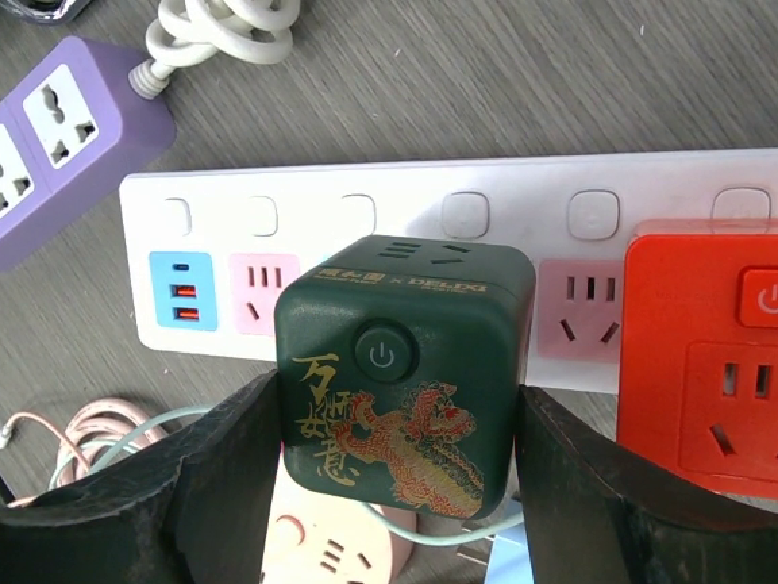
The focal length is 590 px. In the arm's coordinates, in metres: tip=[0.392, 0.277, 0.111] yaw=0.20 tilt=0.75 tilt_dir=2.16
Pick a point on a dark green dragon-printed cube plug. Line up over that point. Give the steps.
Dark green dragon-printed cube plug: pixel (403, 318)
Going straight down, the gripper lands at: (400, 392)
Error right in the picture ≈ 0.008 m
Error up in the picture ≈ 0.023 m
Picture right, in the arm's axes = (cos(yaw), sin(yaw)) = (cos(0.20), sin(0.20)) = (0.980, 0.199)
Picture up, in the arm's axes = (-sin(yaw), cos(yaw)) = (-0.199, 0.980)
Move = error right · picture right + error up · picture up = 0.008 · (0.980, 0.199) + 0.023 · (-0.199, 0.980) = (0.003, 0.024) m
New position = tip + move = (0.392, 0.277) + (0.003, 0.024) = (0.395, 0.301) m
Length of the move = √(0.003² + 0.024²) = 0.024 m
Lined up to begin with (within 0.02 m)? 0.024 ≥ 0.02, so no
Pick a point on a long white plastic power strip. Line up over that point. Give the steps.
Long white plastic power strip: pixel (558, 208)
Going straight down, the gripper lands at: (400, 392)
Error right in the picture ≈ 0.031 m
Error up in the picture ≈ 0.047 m
Picture right, in the arm's axes = (cos(yaw), sin(yaw)) = (cos(0.20), sin(0.20)) = (0.980, 0.199)
Picture up, in the arm's axes = (-sin(yaw), cos(yaw)) = (-0.199, 0.980)
Move = error right · picture right + error up · picture up = 0.031 · (0.980, 0.199) + 0.047 · (-0.199, 0.980) = (0.021, 0.052) m
New position = tip + move = (0.392, 0.277) + (0.021, 0.052) = (0.413, 0.329) m
Length of the move = √(0.021² + 0.052²) = 0.056 m
Lined up to begin with (within 0.02 m)? 0.056 ≥ 0.02, so no
